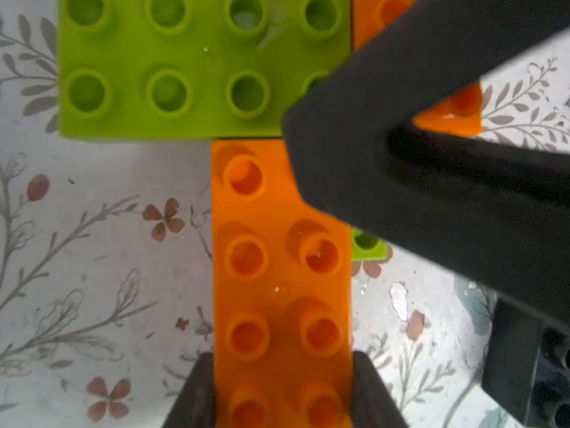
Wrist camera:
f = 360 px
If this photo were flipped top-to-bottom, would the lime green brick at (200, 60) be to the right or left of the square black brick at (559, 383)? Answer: Left
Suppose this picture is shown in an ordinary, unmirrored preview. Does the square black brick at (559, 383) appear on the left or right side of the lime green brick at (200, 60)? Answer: Right
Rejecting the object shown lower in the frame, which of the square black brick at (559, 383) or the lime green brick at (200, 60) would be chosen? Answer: The lime green brick
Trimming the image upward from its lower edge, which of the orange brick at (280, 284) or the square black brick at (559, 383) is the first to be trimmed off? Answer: The square black brick
